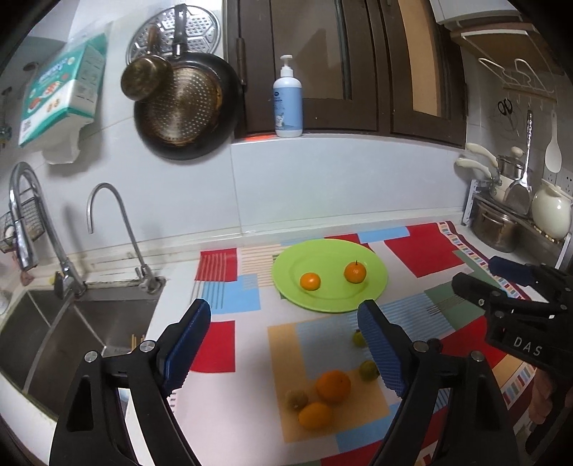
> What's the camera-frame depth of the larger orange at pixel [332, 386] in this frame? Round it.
20 centimeters.
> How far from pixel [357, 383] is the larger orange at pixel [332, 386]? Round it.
5 centimeters.
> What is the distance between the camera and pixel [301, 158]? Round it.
44 centimeters.
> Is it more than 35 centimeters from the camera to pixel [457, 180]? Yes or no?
Yes.
